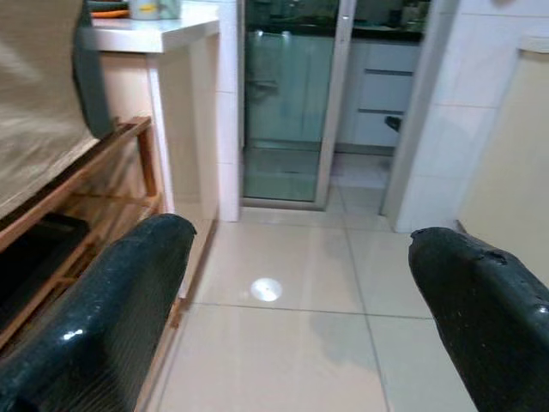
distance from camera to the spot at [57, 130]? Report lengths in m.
Roughly 0.435 meters.
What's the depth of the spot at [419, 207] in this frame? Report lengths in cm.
The spot at [419, 207] sits about 129.5 centimeters away.
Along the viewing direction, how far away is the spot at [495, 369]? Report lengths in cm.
Estimated at 6.9 centimeters.
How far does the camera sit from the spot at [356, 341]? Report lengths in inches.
That's 37.3 inches.
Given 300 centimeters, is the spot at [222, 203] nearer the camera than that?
yes
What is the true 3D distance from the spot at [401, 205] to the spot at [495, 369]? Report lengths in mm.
~1308 millimeters
